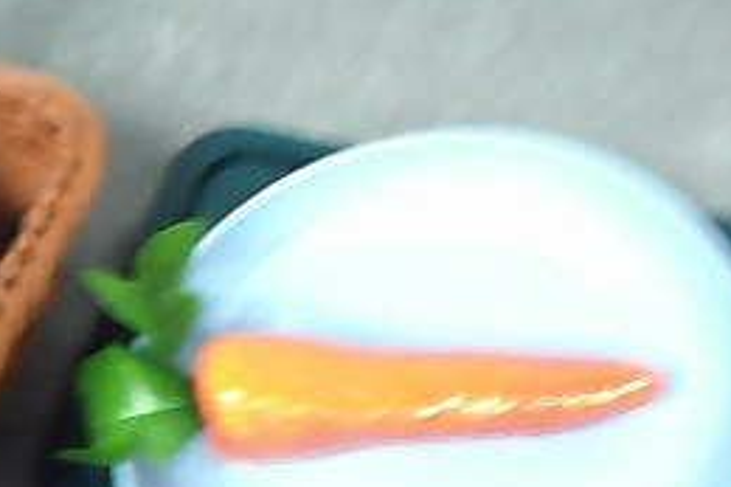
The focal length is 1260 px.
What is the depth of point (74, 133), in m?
0.394
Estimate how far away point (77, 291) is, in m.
0.447
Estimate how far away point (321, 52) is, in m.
0.485
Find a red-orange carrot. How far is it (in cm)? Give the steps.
Position in the image: (276, 395)
Edges: (195, 395), (656, 395)
Size in the image = 656 − 195 = 461 px
Actual size ≈ 13.7 cm
Distance from the camera = focal length × actual size ÷ size in the image = 1260 × 13.7 ÷ 461 = 37.4 cm
